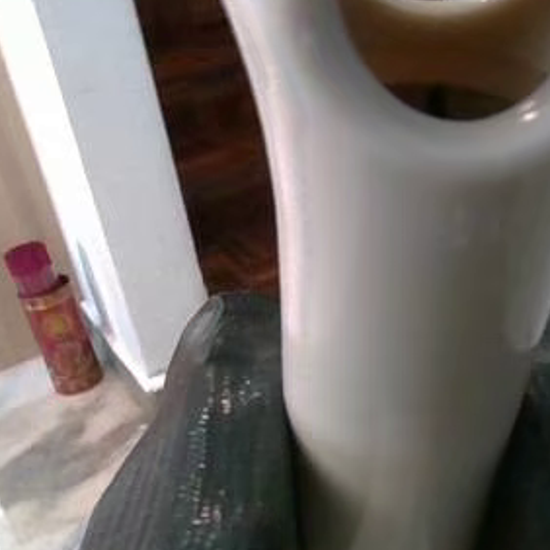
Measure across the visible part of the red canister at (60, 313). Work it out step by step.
Physical size ≈ 9.6 cm
Edges: (29, 326), (78, 307)
Apparent size = √((78 - 29)² + (326 - 307)²) = 53 px
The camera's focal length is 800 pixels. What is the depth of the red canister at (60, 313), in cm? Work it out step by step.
Distance = focal length × physical size / apparent size = 800 × 9.6 / 53 = 144.9 cm
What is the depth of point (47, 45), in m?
1.09
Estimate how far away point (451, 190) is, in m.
0.06
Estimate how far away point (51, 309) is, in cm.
145.9
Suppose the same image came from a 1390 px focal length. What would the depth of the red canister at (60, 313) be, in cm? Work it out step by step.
Distance = focal length × physical size / apparent size = 1390 × 9.6 / 53 = 251.8 cm
